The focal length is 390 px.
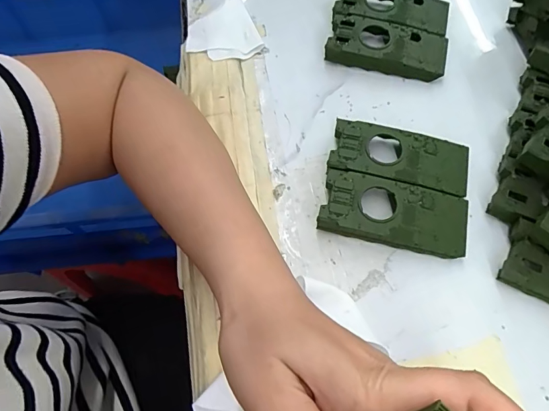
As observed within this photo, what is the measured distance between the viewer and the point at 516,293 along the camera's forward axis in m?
0.267

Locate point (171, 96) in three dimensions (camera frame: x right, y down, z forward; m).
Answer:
(-0.076, -0.080, 0.290)

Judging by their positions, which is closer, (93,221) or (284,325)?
(284,325)

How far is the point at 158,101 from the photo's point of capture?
0.281 metres

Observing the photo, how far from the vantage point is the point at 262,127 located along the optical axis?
0.339 metres

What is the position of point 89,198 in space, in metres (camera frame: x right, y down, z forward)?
(-0.195, -0.007, 0.418)

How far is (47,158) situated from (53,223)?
0.204 m

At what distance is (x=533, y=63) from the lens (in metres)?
0.328

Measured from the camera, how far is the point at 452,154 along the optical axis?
0.997ft

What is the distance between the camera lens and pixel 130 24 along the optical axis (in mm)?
588

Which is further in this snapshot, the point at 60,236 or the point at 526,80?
the point at 60,236

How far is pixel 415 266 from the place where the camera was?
28.1 cm

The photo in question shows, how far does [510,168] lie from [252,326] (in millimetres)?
229

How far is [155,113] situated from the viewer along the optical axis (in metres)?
0.274

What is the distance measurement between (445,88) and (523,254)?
0.158 m

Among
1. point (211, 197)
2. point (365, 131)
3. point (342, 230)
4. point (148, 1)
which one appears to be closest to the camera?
point (211, 197)

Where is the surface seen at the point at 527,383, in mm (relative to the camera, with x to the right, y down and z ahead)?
(161, 113, 247)

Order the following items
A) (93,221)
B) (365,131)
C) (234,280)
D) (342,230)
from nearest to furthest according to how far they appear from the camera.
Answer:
1. (234,280)
2. (342,230)
3. (365,131)
4. (93,221)

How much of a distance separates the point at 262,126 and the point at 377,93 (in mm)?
106

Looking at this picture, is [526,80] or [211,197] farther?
[526,80]

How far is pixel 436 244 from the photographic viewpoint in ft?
0.902

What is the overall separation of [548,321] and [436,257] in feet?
0.263
